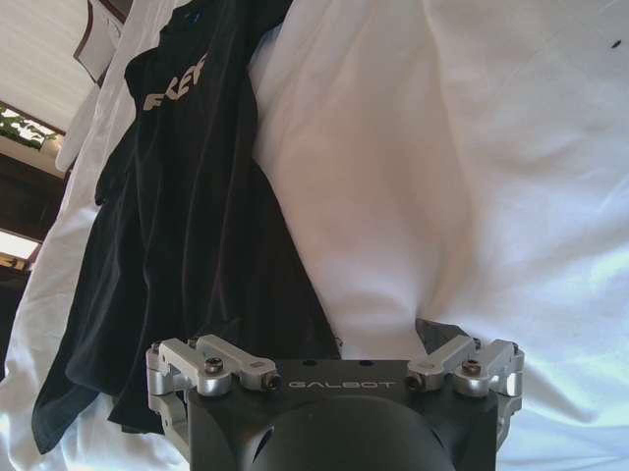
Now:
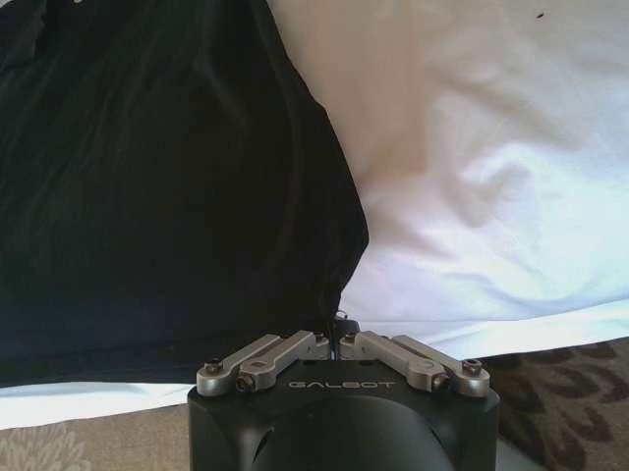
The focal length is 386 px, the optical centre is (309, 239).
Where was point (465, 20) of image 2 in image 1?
[510, 81]
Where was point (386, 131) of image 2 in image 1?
[444, 239]
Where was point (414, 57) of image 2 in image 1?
[456, 142]
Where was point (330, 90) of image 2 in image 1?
[370, 201]
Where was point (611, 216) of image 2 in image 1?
out of view
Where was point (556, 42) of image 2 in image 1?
out of view
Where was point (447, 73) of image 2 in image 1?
[504, 151]
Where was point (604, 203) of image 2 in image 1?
out of view
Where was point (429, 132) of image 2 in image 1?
[500, 232]
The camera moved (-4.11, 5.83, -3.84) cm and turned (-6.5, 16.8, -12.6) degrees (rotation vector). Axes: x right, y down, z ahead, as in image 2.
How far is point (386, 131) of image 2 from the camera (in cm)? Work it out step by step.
Same point in image 1: (444, 239)
Lens distortion: small
With the camera's turn undone = (444, 239) rotated by (6.5, -16.8, 12.6) degrees = (328, 212)
Disparity in y = 212 − 131 = 81 px
Pixels from centre = 212 − 239 = -27 px
Depth = (focal length × move down − pixels from centre × move ahead) / disparity = (386 × 5.83 − (-27) × (-3.84)) / 81 = (2250.38 − 103.68) / 81 = 2146.7 / 81 = 26.5 cm
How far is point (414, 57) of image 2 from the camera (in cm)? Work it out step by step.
Same point in image 1: (456, 142)
Lens distortion: small
With the camera's turn undone = (456, 142) rotated by (6.5, -16.8, 12.6) degrees = (361, 124)
Disparity in y = 124 − 57 = 67 px
Pixels from centre = 124 − 239 = -115 px
Depth = (focal length × move down − pixels from centre × move ahead) / disparity = (386 × 5.83 − (-115) × (-3.84)) / 67 = (2250.38 − 441.6) / 67 = 1808.78 / 67 = 27.0 cm
